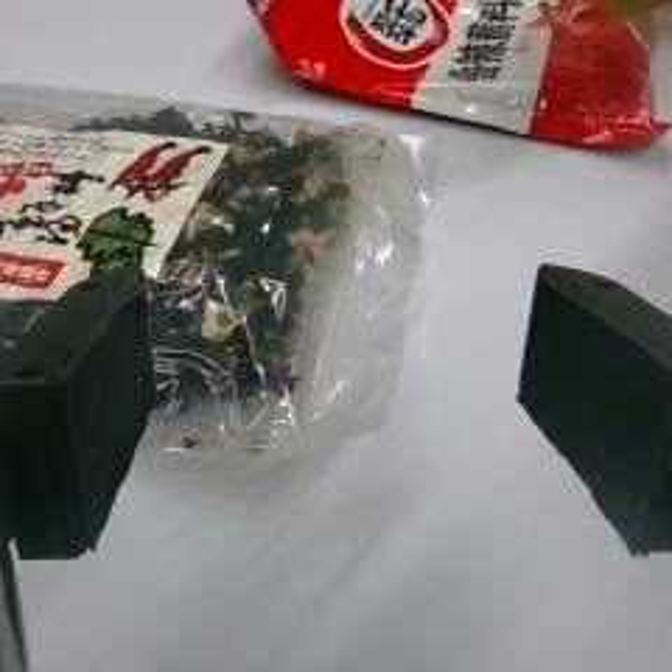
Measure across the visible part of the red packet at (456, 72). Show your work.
Real size ~ 17.3 cm
Opposite edges: (298, 72), (648, 72)
Size in pixels = 648 - 298 = 350 px
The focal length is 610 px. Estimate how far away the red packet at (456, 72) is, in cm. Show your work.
Depth = focal length * real size / size in pixels = 610 * 17.3 / 350 = 30.2 cm
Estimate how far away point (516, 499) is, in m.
0.181
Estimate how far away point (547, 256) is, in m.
0.245
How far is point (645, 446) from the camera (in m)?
0.080
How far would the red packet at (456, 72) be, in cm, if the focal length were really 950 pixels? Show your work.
Depth = focal length * real size / size in pixels = 950 * 17.3 / 350 = 47.0 cm
